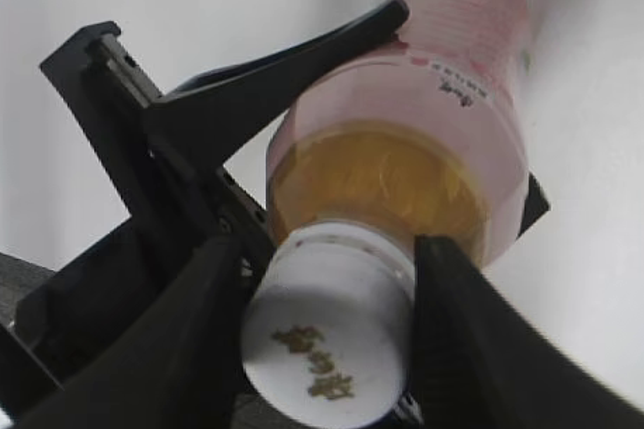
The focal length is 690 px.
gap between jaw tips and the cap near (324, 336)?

0.5 in.

